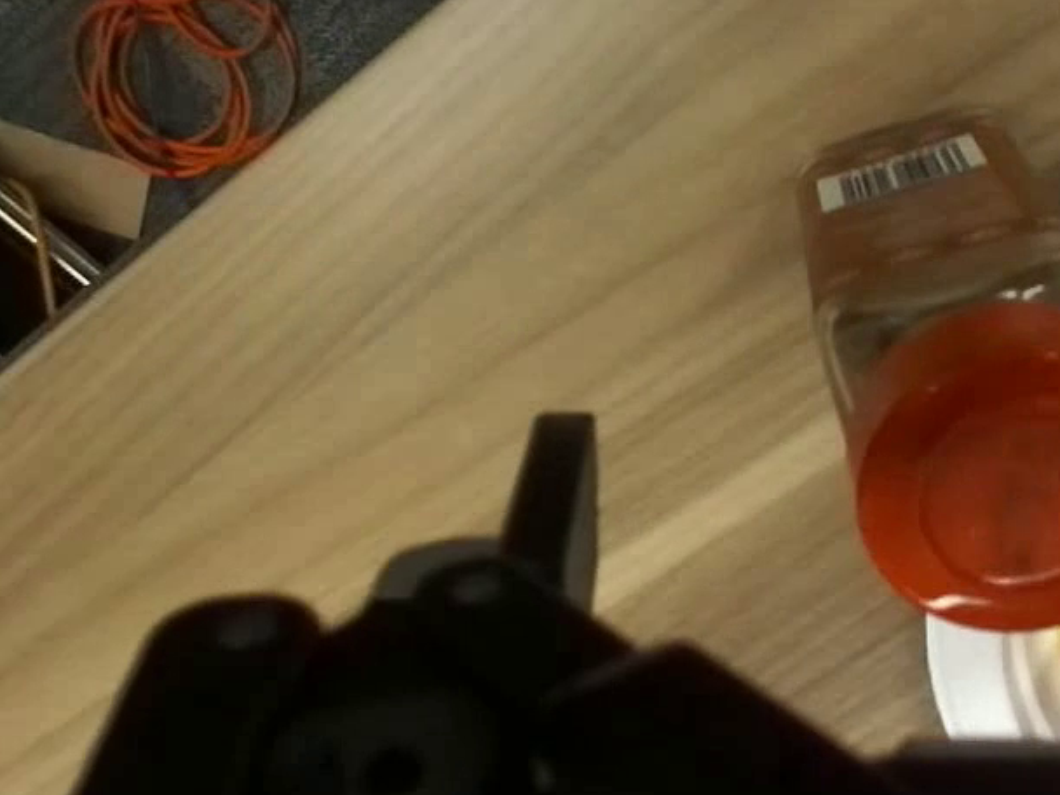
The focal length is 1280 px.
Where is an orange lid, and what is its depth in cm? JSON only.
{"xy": [1017, 443], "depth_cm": 16.4}
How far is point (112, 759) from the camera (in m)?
0.093
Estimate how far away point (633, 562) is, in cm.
30.1
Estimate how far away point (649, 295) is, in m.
0.274
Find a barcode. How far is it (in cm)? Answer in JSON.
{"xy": [940, 159], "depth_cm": 22.7}
